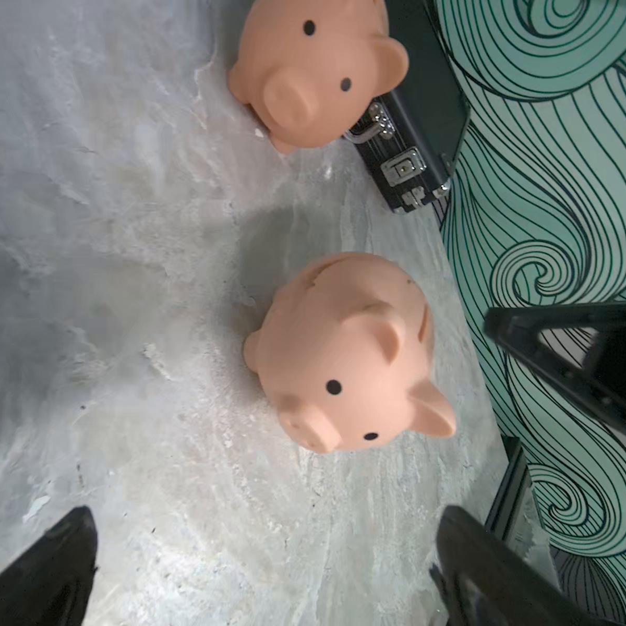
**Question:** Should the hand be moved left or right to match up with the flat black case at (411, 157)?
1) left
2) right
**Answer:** 2

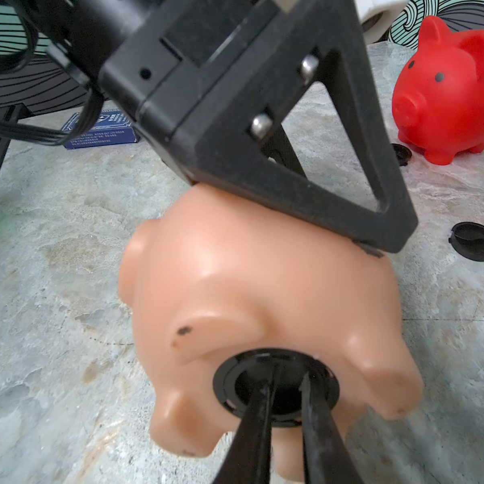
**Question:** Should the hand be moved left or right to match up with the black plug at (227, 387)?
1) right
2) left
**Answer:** 2

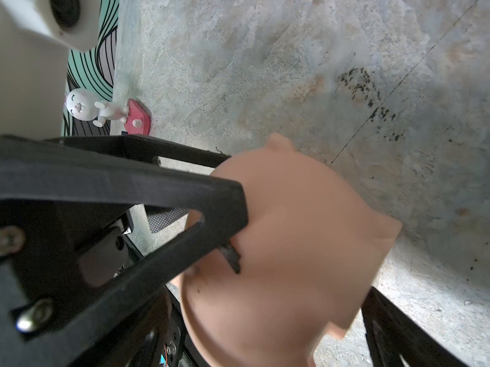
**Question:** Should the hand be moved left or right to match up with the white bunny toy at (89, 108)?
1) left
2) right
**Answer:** 1

